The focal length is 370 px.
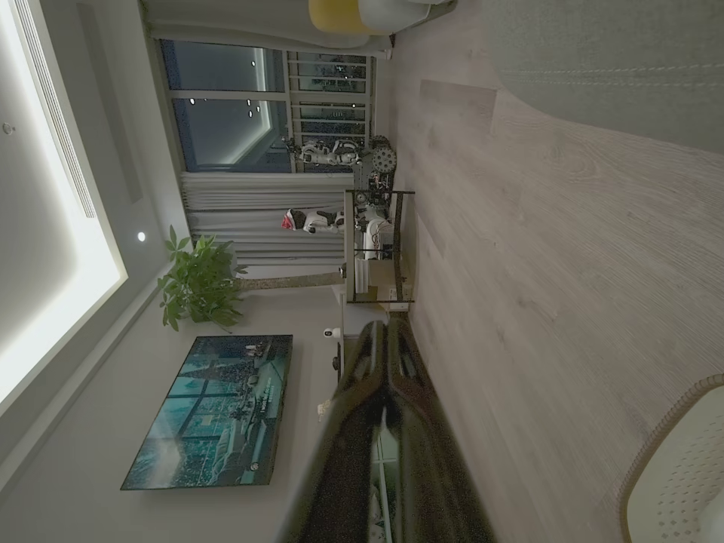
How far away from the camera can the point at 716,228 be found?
0.461 meters

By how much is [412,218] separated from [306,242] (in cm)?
155.6

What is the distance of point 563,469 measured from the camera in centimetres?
84.4

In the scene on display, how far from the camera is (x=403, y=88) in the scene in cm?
272.3

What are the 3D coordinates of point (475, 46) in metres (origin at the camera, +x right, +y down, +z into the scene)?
(0.399, -0.790, 1.287)

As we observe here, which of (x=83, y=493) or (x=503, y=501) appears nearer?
(x=503, y=501)

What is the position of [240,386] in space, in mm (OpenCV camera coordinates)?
(-767, 737, 2439)

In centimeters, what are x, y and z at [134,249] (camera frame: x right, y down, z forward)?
(-211.1, -20.4, 360.1)

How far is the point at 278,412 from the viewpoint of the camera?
225.9cm

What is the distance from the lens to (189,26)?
3111mm

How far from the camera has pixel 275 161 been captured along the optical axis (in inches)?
151.62

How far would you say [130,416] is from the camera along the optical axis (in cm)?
235.2

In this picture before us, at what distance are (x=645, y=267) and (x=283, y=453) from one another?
202.5 centimetres

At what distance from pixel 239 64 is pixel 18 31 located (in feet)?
5.082

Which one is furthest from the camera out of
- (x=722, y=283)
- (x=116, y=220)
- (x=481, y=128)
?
(x=116, y=220)

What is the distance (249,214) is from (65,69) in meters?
1.733

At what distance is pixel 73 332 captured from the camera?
2785mm

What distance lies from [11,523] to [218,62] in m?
3.569

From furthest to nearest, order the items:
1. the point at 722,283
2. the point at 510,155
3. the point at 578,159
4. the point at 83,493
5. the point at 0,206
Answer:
the point at 0,206 > the point at 83,493 > the point at 510,155 > the point at 578,159 > the point at 722,283

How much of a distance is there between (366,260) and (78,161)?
2.383 meters

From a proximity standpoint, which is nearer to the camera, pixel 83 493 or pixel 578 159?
pixel 578 159

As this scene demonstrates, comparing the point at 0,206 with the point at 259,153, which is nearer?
the point at 0,206

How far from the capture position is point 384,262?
2.635 meters
